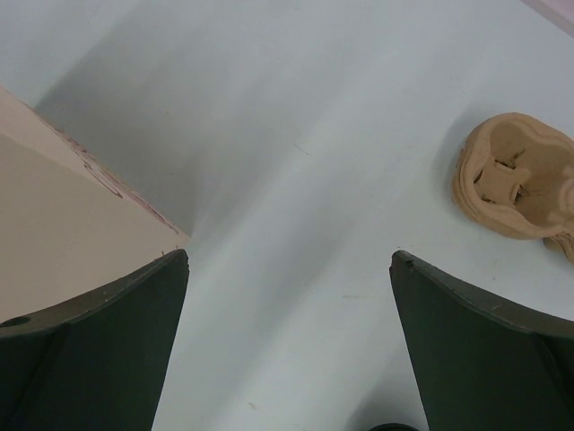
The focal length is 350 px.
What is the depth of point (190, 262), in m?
0.34
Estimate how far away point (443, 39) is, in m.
0.39
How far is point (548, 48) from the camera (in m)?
0.40
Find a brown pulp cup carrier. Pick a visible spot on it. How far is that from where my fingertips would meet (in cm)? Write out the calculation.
Where the fingertips would meet: pixel (288, 257), depth ≈ 14.9 cm
Brown pulp cup carrier: pixel (513, 183), depth ≈ 34.8 cm
Ahead = object depth − fingertip depth = 34.8 − 14.9 = 19.9 cm
Right of the fingertips ≈ 22.4 cm
Down from the fingertips ≈ -5.1 cm
Distance = √(ahead² + right² + down²) = √(19.9² + 22.4² + (-5.1)²) = 30.4 cm
